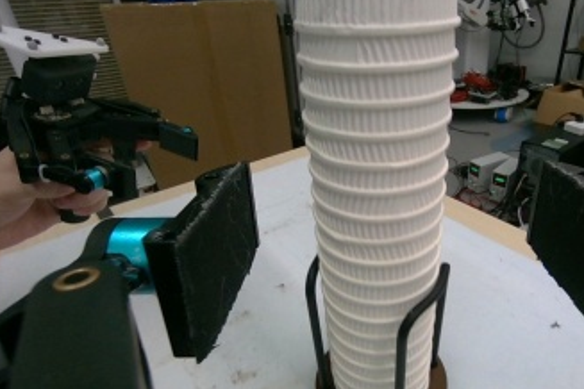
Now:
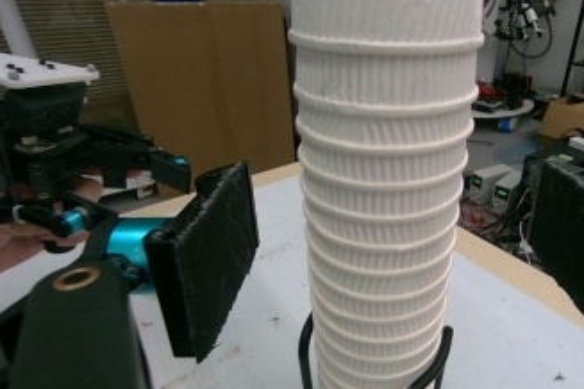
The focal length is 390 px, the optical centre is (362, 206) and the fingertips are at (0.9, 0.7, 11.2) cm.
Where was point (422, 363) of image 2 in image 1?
[422, 289]
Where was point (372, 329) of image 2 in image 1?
[373, 269]
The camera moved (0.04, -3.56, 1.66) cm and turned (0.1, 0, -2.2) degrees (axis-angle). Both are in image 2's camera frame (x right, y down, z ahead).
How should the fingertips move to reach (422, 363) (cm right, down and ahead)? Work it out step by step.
In image 1: (422, 289)
Lens distortion: small
Without the rotation = (422, 289) rotated by (-0.1, 0, 2.2) degrees = (419, 292)
Parallax in y = 292 - 363 = -71 px
Pixels from centre = 292 - 206 = 86 px
Depth = (focal length × move down - pixels from centre × move ahead) / parallax = (390 × (-3.56) - 86 × 1.66) / (-71) = (-1388.4 - 142.76) / (-71) = -1531.16 / (-71) = 21.6 cm
Right of the camera = (x - centre x) × depth / focal length = (422 - 362) × 21.6 / 390 = 3.3 cm
Down from the camera = (y - centre y) × depth / focal length = (363 - 206) × 21.6 / 390 = 8.7 cm
Offset = (right, down, depth) - fingertips = (3.3, 8.7, 21.6) - (0.9, 0.7, 11.2) = (2.4, 8.0, 10.4) cm
Would closing now pinch that exact spot? no
